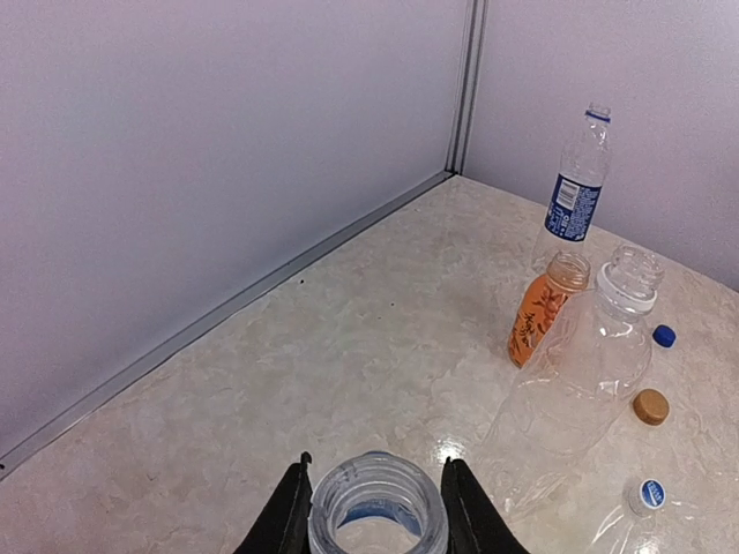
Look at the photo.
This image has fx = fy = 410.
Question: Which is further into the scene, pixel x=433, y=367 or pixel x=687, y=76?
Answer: Pixel x=687, y=76.

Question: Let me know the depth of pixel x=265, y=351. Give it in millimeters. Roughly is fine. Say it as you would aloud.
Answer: Three hundred seventy-seven millimetres.

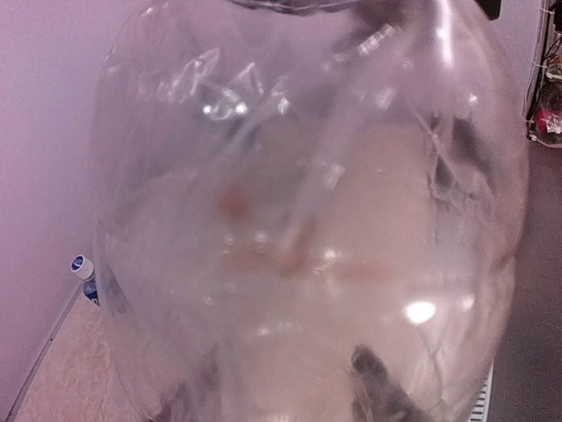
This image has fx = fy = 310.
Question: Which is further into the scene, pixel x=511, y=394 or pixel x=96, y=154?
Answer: Pixel x=96, y=154.

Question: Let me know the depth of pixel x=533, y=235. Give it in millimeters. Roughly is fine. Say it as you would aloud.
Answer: Four hundred eighty millimetres.

